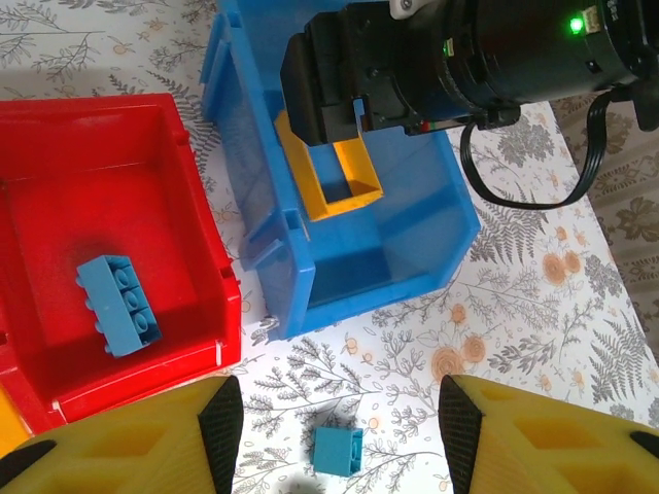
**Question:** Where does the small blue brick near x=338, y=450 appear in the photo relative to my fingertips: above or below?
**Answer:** below

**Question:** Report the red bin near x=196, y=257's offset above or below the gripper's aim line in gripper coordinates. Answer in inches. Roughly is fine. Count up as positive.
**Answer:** -2

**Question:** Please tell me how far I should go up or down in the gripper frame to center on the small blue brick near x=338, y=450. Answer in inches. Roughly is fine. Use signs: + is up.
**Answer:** -8

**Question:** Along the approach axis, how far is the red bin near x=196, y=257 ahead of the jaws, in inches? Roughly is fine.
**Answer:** 7

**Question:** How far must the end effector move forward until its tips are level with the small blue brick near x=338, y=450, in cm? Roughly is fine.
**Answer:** 13

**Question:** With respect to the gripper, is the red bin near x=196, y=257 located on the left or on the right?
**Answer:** left

